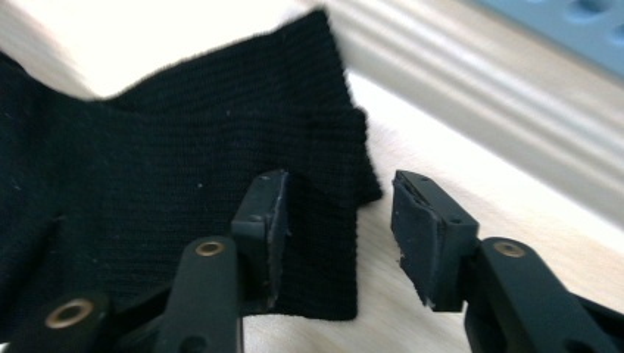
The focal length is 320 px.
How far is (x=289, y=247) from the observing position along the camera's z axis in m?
0.10

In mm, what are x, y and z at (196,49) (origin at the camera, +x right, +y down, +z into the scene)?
(-40, -44, 112)

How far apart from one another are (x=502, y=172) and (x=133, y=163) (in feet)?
0.42

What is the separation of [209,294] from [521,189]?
0.354 feet

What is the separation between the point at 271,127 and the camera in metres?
0.10

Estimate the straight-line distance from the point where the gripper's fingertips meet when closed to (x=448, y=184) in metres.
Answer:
0.04

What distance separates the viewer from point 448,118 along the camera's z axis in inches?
4.53

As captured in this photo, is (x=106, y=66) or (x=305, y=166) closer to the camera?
(x=305, y=166)

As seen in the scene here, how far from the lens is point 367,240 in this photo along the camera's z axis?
97 mm

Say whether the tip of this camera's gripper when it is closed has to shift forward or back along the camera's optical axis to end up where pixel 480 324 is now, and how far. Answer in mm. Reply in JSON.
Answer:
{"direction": "back", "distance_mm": 48}

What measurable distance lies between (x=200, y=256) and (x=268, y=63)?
0.232 ft

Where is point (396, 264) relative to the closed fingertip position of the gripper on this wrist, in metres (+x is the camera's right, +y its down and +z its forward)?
(0.021, 0.025, 0.001)

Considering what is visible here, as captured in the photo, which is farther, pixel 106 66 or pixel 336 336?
pixel 106 66

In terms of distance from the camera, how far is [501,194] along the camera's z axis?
11.2cm

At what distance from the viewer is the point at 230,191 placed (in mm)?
103

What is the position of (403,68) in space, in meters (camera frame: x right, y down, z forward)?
(0.034, -0.040, 0.118)

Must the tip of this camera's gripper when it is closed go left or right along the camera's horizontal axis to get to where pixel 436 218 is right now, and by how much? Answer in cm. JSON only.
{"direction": "right", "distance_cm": 1.8}

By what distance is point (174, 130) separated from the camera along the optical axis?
108 millimetres

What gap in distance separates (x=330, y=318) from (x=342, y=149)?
5.0 cm

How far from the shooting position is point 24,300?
0.353ft

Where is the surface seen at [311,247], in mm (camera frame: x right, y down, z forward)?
(0, 22, 97)

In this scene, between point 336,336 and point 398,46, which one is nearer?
point 336,336

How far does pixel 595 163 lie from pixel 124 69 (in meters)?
0.17

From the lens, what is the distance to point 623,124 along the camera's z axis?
0.359 feet

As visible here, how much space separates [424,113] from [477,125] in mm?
19
